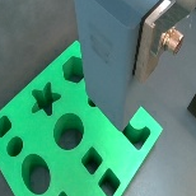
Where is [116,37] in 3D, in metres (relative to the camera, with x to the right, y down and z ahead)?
(0.011, -0.027, 0.117)

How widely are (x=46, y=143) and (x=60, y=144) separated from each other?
0.181 feet

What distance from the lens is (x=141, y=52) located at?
0.12m

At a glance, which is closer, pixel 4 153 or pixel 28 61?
pixel 4 153

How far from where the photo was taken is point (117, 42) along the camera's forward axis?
119mm

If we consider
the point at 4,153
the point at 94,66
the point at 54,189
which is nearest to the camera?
the point at 94,66

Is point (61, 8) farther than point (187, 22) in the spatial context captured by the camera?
No

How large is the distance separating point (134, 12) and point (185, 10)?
0.092ft

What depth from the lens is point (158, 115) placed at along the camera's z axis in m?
0.42

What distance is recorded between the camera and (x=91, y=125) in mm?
360

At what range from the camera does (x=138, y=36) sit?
0.374 ft

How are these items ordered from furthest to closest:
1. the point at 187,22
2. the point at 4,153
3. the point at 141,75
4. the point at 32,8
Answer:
the point at 187,22 → the point at 32,8 → the point at 4,153 → the point at 141,75

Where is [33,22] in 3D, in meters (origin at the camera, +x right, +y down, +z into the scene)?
(-0.138, -0.122, 0.422)

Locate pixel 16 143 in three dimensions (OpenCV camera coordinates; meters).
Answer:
(-0.145, 0.060, 0.359)

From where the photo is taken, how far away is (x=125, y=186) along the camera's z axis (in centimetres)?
32.0

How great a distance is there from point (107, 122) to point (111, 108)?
0.614ft

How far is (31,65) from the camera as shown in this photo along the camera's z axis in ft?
1.43

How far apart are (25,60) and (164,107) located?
1.016 ft

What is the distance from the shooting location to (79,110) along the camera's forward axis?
371 millimetres

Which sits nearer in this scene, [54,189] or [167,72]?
[54,189]

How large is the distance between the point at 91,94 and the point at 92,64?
0.04 metres

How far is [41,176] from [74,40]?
25.0 centimetres

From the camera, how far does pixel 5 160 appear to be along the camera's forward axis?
33.2 cm
